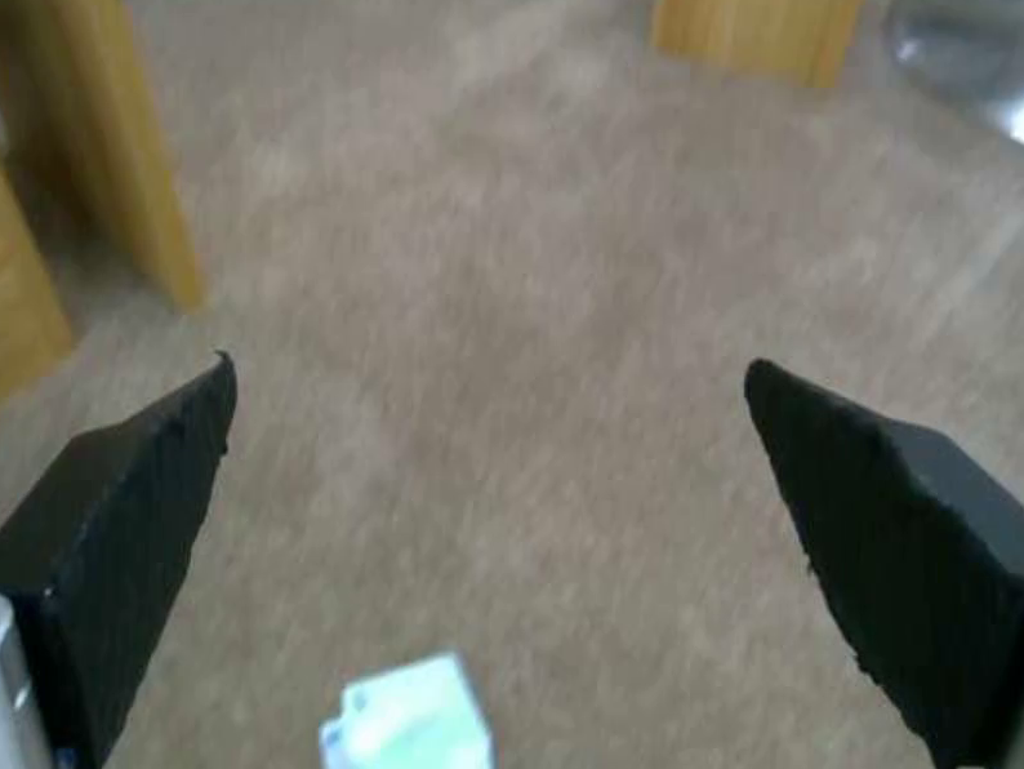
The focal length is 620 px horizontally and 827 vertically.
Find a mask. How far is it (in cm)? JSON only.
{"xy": [412, 734], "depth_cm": 32.5}
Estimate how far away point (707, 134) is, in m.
0.73
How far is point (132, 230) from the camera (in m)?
0.56
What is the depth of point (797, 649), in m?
0.38
